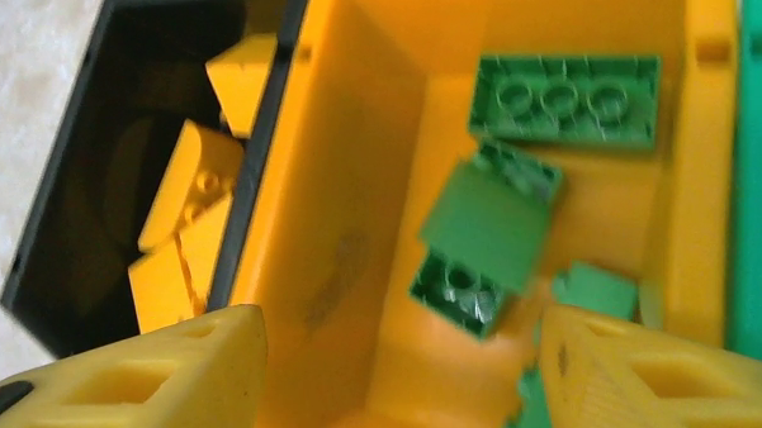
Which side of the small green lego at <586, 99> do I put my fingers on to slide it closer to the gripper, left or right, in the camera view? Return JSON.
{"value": "right"}
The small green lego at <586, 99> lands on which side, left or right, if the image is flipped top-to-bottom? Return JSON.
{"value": "right"}
